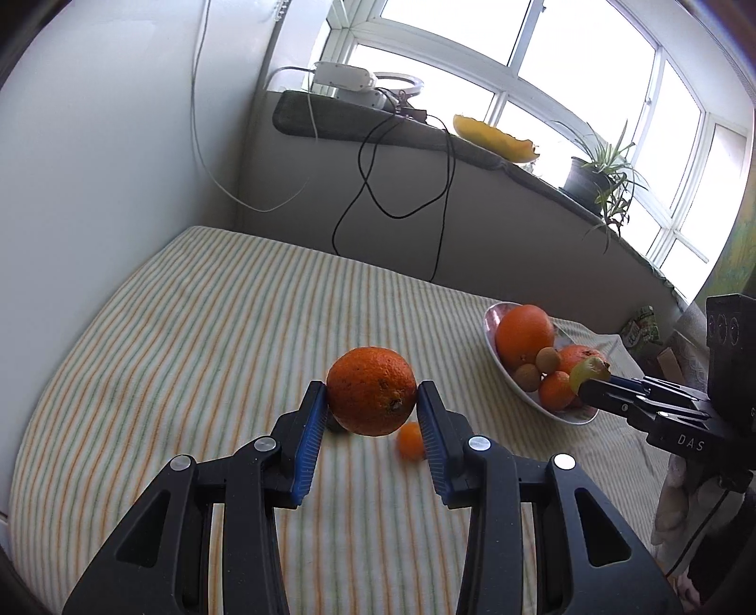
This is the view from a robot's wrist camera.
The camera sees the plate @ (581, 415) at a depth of 22.9 cm.
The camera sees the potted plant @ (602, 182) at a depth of 44.2 cm.
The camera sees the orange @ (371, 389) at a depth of 10.8 cm.
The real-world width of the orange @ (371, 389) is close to 3.6 cm.
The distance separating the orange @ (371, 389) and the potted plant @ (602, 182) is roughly 68.8 cm.
